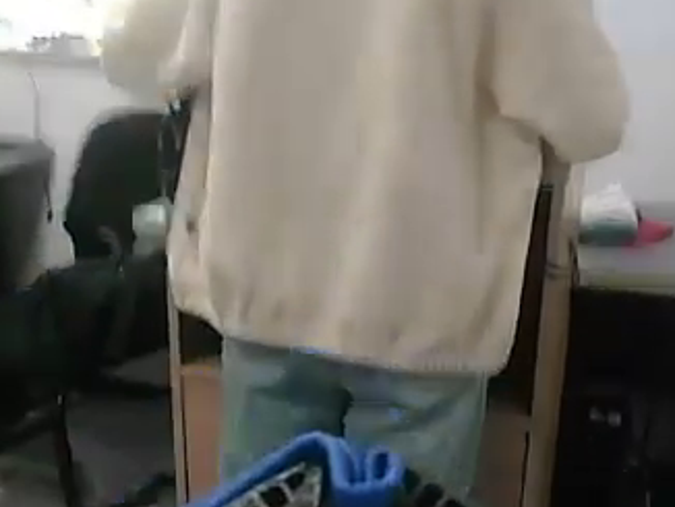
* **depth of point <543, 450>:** 4 feet
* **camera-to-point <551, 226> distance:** 4 feet
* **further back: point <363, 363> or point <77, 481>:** point <77, 481>
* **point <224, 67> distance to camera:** 3 feet
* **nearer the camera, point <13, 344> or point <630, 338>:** point <630, 338>
